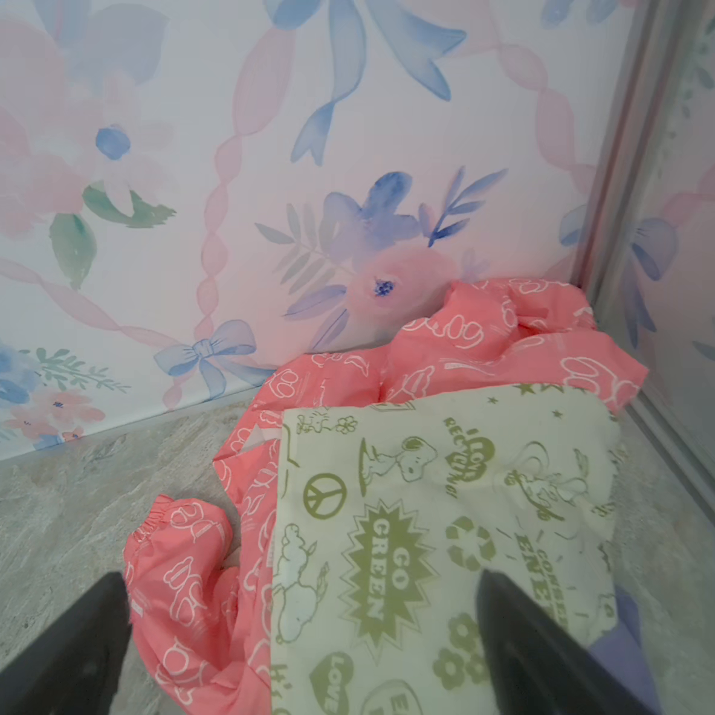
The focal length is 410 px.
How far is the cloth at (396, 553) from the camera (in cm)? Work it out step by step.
Real size ~ 21.4 cm
Opposite edges: (275, 552), (608, 555)
Size in the image = sqrt((608 - 275)**2 + (555 - 552)**2) = 333 px
Distance = focal length * real size / size in the image = 410 * 21.4 / 333 = 26.3 cm
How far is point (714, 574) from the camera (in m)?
0.328
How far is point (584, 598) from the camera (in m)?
0.239
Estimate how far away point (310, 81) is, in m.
0.359
